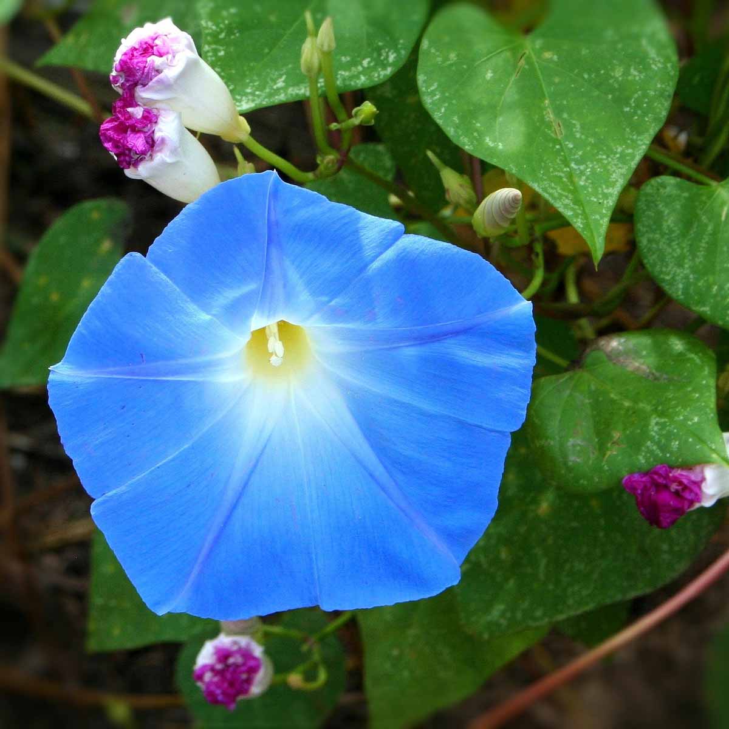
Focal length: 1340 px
### How far apart, point to point, are the purple and white flower bud located at (176,80) and the pink flower bud cluster located at (166,112)?
6 mm

### camera to the purple and white flower bud located at (176,80) distance pls
225 mm

### Am I right that the pink flower bud cluster located at (166,112) is wider than 10 mm?
Yep

### What distance separates the pink flower bud cluster located at (166,112) from the camera?
228 mm

### Would you mind estimating how wide the purple and white flower bud located at (176,80) is?
12 mm

### If you measured the purple and white flower bud located at (176,80) with a tape, what would you get along its longest side?
27 mm

